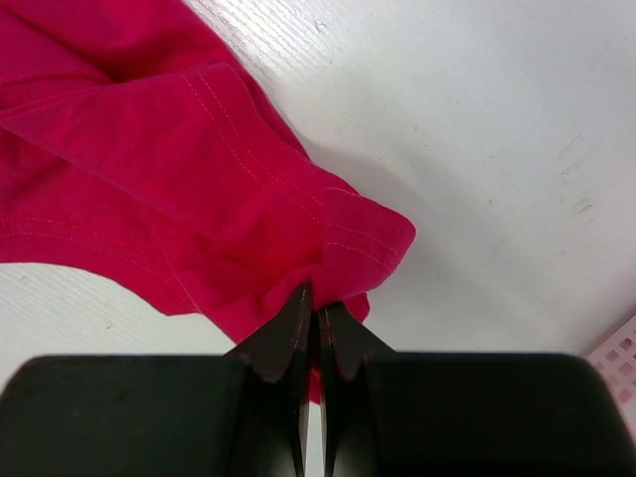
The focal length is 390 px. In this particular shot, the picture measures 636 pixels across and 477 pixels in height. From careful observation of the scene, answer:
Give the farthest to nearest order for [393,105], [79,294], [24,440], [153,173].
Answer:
[79,294] → [393,105] → [153,173] → [24,440]

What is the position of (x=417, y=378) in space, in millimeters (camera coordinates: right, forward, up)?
(9, 35, -13)

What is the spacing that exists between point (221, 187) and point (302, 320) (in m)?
0.101

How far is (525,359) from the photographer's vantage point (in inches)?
1.31

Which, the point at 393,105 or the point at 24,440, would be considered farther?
the point at 393,105

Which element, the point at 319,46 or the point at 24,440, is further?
the point at 319,46

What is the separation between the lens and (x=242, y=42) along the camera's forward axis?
0.604 ft

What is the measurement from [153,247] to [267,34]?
12.4cm

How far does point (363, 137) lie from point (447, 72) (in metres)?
0.051

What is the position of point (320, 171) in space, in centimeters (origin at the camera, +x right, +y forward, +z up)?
(0.3, 19.0, 3.2)

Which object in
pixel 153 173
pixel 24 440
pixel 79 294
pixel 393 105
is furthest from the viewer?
pixel 79 294

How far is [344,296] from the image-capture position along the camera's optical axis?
0.427 feet

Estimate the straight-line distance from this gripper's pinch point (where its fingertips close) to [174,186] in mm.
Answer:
81

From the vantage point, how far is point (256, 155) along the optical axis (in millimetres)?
184

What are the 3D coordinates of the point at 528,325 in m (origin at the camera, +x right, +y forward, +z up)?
(0.135, 0.245, -0.056)

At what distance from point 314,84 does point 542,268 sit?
0.554 feet

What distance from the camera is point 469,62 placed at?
0.189 m

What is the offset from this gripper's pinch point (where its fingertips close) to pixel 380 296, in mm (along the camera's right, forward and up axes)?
(39, 86, -15)

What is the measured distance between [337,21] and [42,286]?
22.0 centimetres

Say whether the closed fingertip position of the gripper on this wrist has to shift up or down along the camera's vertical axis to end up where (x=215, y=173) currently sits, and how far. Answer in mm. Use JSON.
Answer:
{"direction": "up", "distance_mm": 50}

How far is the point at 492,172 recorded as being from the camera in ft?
0.686

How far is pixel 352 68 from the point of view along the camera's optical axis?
0.621 feet

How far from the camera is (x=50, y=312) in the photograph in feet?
0.769

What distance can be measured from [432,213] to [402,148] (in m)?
0.040

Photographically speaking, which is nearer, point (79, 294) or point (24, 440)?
point (24, 440)

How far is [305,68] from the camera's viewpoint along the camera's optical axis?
0.189 m

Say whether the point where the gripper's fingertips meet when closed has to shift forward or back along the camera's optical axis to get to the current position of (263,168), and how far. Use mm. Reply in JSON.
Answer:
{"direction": "forward", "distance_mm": 37}
